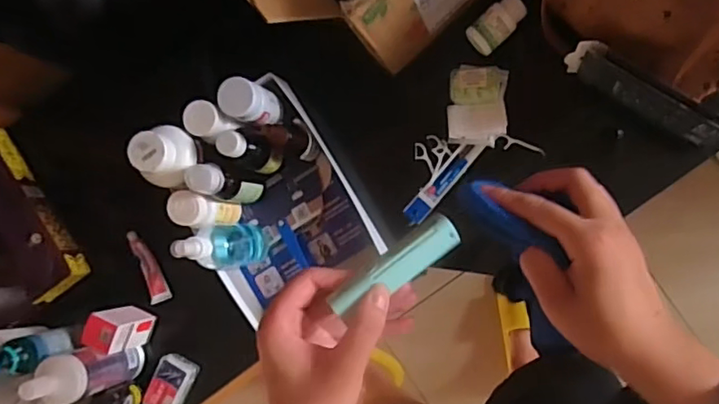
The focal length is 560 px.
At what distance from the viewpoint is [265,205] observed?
786 mm

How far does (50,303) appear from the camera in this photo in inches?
33.73

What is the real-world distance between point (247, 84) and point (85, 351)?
1.288 ft

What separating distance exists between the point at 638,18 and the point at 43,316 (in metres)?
0.868

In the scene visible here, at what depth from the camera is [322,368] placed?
326mm

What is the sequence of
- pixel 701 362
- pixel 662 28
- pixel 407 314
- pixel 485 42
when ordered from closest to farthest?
pixel 701 362, pixel 407 314, pixel 662 28, pixel 485 42

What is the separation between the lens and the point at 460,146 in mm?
712

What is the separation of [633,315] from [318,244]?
1.665 ft

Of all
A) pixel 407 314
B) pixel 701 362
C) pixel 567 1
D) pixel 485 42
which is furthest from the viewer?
pixel 485 42

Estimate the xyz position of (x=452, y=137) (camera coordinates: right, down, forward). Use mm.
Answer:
(121, -80, 704)

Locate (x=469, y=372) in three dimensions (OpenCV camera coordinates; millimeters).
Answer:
(253, 389, 1221)

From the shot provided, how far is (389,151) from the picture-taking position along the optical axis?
2.931 feet

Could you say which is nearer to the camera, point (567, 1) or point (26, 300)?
point (567, 1)

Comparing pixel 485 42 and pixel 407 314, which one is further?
pixel 485 42

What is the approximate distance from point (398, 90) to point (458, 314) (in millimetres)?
586

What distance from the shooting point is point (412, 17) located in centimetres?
65.3

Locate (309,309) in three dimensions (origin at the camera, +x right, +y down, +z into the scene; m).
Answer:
(-0.031, 0.070, 0.366)

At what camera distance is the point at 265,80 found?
74.5cm

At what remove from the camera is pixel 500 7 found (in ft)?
2.223

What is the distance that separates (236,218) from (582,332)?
551mm

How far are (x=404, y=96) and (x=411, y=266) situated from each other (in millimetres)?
578

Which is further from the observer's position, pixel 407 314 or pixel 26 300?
pixel 26 300

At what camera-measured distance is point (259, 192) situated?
76.5cm
